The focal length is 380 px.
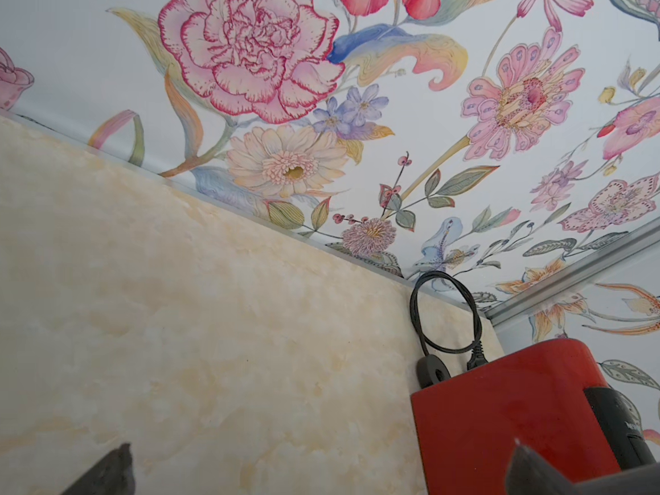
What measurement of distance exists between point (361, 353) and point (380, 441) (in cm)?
9.5

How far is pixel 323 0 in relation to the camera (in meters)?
0.32

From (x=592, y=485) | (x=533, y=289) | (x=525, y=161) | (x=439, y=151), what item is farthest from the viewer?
(x=533, y=289)

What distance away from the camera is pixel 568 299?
0.81m

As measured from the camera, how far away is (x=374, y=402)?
0.44m

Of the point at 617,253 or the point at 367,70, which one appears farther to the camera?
the point at 617,253

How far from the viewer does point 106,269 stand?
30.1 cm

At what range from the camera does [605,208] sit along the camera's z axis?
0.66 metres

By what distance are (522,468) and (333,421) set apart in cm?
31.3

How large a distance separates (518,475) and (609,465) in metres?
0.32

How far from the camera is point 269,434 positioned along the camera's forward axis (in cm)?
32.3

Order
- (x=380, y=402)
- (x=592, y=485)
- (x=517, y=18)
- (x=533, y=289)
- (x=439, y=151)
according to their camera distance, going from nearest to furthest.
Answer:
(x=592, y=485)
(x=517, y=18)
(x=380, y=402)
(x=439, y=151)
(x=533, y=289)

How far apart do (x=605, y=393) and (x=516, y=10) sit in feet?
1.13

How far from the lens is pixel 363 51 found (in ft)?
1.18

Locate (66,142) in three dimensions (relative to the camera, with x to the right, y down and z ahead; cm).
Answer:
(-23.4, -8.7, 33.7)

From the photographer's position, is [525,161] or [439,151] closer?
[439,151]

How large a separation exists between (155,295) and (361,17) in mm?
283

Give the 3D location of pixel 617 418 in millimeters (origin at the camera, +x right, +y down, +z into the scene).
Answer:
(260, 146, 349)

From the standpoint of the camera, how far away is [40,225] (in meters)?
0.28

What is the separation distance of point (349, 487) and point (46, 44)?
437 mm

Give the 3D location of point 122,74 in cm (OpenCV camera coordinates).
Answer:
(-18.0, -13.9, 33.1)

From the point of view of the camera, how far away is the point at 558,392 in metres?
0.38

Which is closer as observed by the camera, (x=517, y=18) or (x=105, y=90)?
(x=105, y=90)
